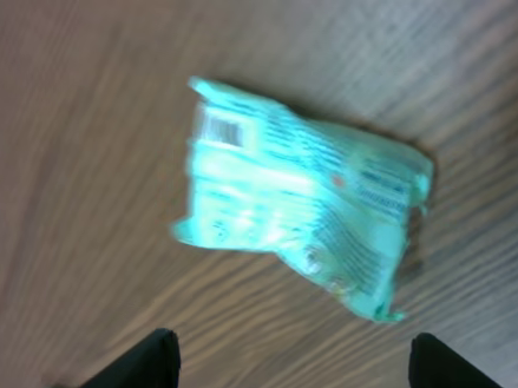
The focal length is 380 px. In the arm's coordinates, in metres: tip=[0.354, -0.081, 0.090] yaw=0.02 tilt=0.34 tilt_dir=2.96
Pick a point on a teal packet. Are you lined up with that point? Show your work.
Teal packet: pixel (309, 188)
Where the gripper would land: (351, 254)
Offset right in the picture ≈ -0.021 m
Offset up in the picture ≈ 0.020 m
Picture right, in the arm's axes = (cos(yaw), sin(yaw)) = (cos(0.02), sin(0.02)) = (1.000, 0.020)
Picture up, in the arm's axes = (-sin(yaw), cos(yaw)) = (-0.020, 1.000)
Move = offset right × picture right + offset up × picture up = -0.021 × (1.000, 0.020) + 0.020 × (-0.020, 1.000) = (-0.021, 0.020) m
New position = tip + move = (0.354, -0.081) + (-0.021, 0.020) = (0.333, -0.061) m
Distance to move = √((-0.021)² + 0.020²) = 0.029 m
Lined up (within 0.02 m)? 0.029 ≥ 0.02, so no
